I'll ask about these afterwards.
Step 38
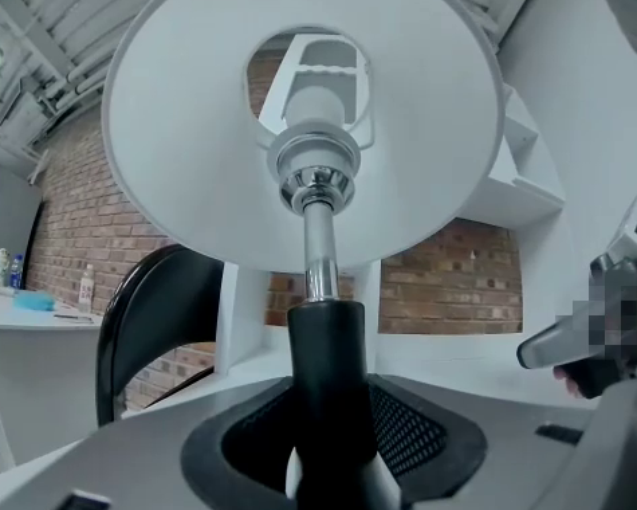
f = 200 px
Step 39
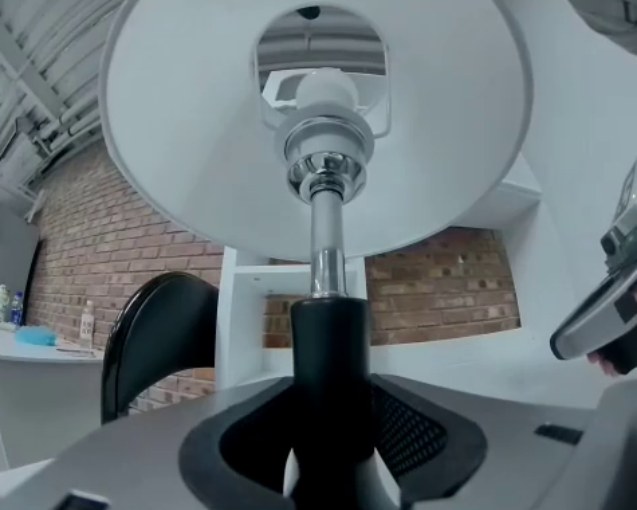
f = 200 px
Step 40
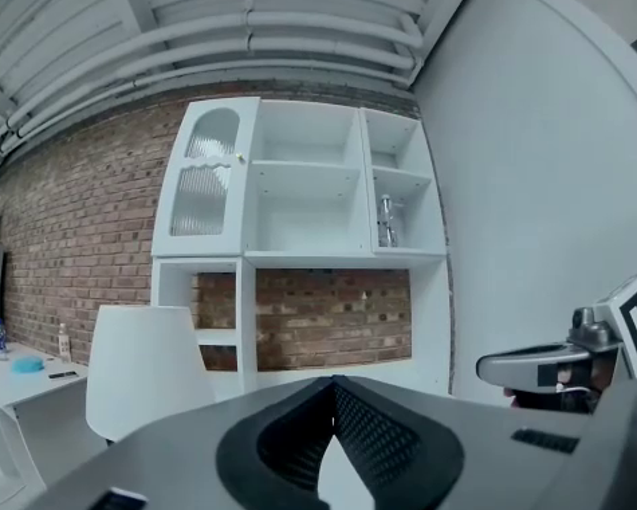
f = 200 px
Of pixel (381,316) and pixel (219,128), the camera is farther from pixel (381,316).
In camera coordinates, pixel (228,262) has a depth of 0.567 m.
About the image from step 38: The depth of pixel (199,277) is 0.331 m.
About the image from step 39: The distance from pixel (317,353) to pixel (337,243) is 0.053 m.
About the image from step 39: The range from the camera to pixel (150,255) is 0.600 m.
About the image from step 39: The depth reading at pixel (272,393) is 0.074 m.
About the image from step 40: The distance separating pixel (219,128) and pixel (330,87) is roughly 0.931 m.
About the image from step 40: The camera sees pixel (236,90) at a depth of 1.071 m.
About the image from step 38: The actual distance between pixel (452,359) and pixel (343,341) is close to 0.643 m.
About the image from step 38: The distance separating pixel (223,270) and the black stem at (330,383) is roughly 0.368 m.
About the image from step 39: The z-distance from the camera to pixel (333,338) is 0.081 m.
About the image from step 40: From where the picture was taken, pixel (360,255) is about 0.622 m away.
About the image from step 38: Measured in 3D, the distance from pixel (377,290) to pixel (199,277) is 0.321 m.
